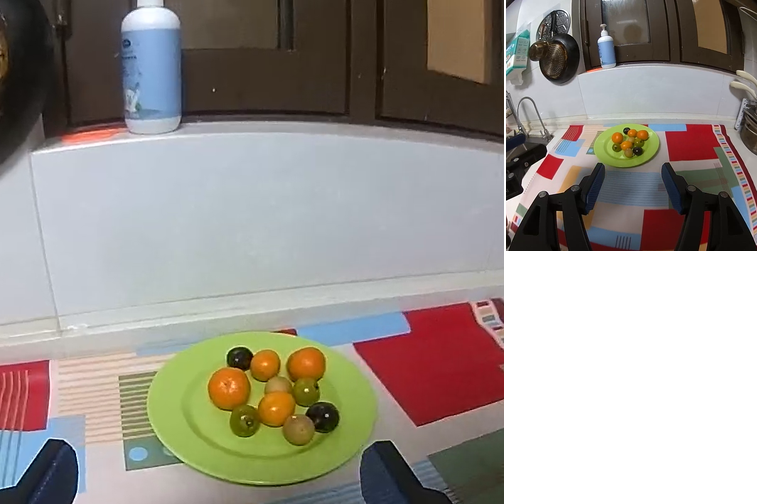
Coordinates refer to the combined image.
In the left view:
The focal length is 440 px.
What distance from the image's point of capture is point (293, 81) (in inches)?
19.85

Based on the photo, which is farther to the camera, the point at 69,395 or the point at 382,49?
the point at 382,49

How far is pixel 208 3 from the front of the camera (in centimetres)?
46.0

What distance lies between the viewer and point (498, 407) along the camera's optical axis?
407mm

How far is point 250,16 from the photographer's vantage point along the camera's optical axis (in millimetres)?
478

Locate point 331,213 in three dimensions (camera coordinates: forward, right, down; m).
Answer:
(0.505, 0.093, -0.046)

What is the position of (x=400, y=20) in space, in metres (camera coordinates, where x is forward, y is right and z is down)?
(0.505, 0.200, -0.318)

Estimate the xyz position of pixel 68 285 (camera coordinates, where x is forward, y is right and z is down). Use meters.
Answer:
(0.444, -0.197, 0.033)

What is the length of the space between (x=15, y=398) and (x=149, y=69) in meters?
0.36

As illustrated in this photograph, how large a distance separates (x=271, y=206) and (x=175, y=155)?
0.12m

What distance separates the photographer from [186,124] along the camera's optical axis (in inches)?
18.63

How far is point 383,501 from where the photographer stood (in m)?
0.09

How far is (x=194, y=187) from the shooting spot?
44.8 cm

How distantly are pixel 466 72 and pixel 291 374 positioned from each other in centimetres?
51.6

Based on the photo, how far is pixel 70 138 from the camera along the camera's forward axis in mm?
422

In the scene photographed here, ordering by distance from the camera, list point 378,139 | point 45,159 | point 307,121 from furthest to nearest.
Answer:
point 307,121, point 378,139, point 45,159

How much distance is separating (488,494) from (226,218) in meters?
0.38

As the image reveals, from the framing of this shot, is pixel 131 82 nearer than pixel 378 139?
Yes

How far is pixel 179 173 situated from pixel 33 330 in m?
0.24

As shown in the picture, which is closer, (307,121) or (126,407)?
(126,407)

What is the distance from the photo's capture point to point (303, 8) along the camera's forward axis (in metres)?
0.47

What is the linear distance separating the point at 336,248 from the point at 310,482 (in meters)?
0.28

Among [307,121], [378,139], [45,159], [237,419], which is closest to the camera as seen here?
[237,419]
